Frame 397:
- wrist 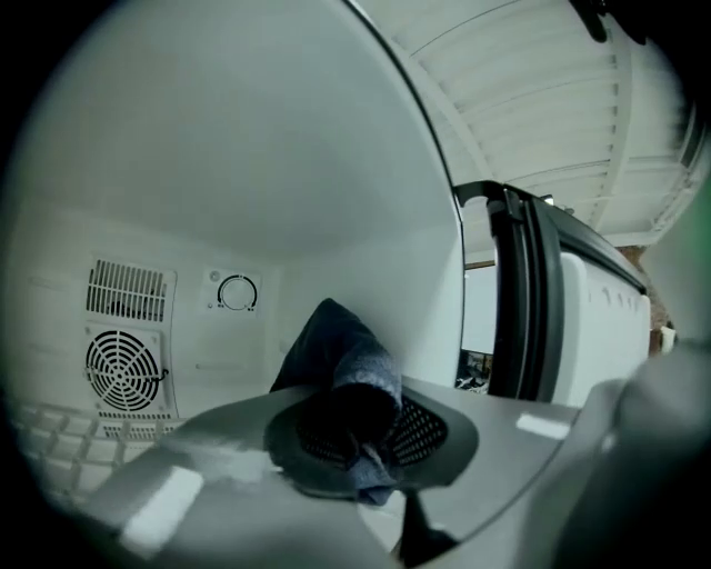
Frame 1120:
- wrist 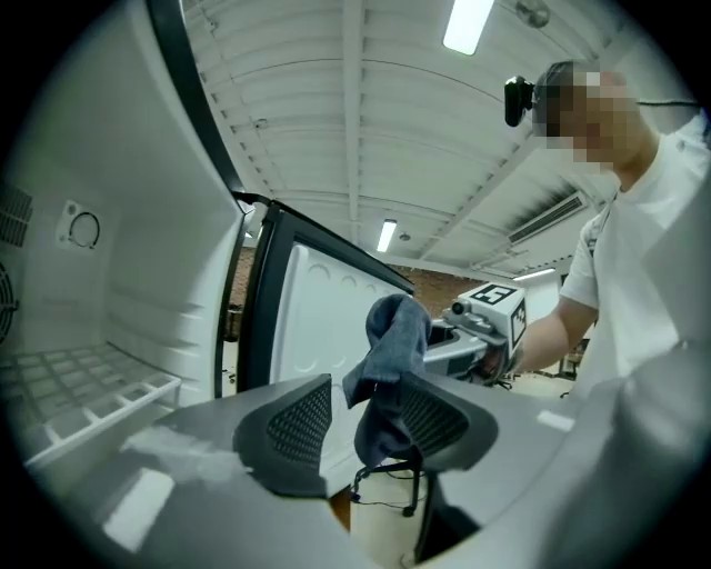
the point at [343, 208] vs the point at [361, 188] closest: point at [361, 188]
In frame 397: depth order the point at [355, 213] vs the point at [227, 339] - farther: point at [227, 339]
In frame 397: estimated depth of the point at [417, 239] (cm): 10.4
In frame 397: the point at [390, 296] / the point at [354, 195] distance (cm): 6.7
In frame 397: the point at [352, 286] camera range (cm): 13.4
